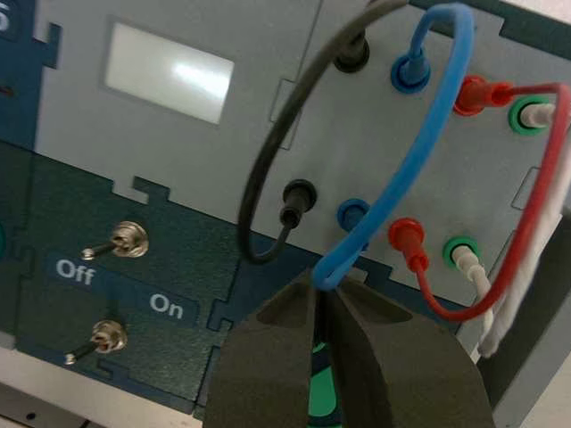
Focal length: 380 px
Check whether the distance from the camera to pixel x=349, y=176 is below 100mm.
no
Compare the depth of pixel x=482, y=126 and pixel x=505, y=409. Which is farther?
pixel x=505, y=409
Camera-to-pixel x=161, y=409 range?
310mm
So how far away from us is pixel x=388, y=277 in this picture?
156mm
